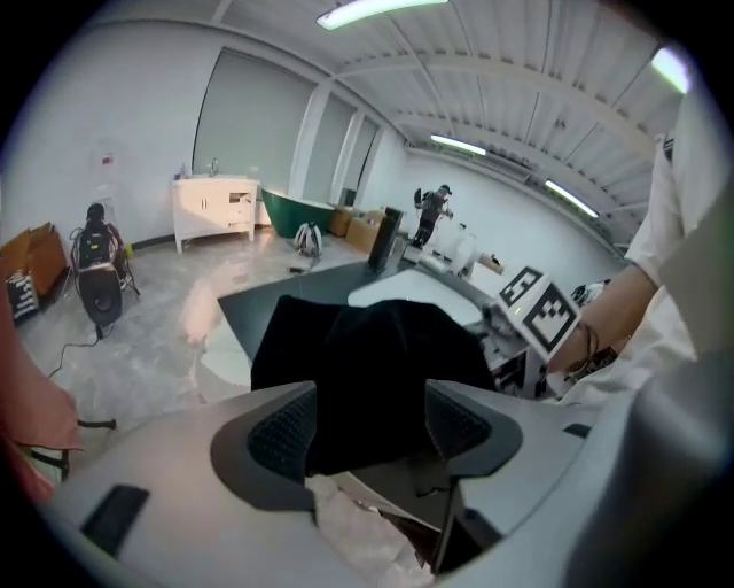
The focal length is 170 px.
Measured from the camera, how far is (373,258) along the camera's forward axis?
1.575 feet

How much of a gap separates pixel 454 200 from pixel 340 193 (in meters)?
2.92

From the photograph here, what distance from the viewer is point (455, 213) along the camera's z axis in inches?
158.49

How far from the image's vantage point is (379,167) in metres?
3.62

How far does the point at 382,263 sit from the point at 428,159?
5260 mm

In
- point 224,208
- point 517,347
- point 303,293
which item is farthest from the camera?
point 224,208

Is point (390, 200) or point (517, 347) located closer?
point (517, 347)

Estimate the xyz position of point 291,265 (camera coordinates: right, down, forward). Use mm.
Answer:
(-886, -354, 1838)

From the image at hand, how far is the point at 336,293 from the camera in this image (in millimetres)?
350

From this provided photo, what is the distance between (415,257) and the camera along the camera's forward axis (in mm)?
653

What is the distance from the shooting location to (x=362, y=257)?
269.3cm

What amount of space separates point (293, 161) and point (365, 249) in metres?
1.95

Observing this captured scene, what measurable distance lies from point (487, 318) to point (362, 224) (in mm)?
2860

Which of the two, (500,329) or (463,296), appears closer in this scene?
(500,329)

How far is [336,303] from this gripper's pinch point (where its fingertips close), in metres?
0.23

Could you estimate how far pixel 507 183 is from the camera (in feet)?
9.98

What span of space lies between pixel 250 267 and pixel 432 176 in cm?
482.2

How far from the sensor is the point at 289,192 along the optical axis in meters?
2.56

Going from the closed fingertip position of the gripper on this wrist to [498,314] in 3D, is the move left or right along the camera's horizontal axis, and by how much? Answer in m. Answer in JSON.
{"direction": "right", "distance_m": 0.141}

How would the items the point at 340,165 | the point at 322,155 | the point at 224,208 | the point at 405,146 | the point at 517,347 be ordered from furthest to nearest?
1. the point at 405,146
2. the point at 340,165
3. the point at 322,155
4. the point at 224,208
5. the point at 517,347

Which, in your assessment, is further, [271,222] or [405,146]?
[405,146]

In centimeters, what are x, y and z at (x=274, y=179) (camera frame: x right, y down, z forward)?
(-153.0, -187.5, 225.3)

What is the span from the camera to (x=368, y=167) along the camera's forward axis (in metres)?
3.48

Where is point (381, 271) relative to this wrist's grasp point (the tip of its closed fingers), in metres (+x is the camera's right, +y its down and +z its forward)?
(0.023, -0.129, 0.398)

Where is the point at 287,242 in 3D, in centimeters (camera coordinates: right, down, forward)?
(-119.5, -78.0, 229.0)

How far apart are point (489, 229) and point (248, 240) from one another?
4989mm
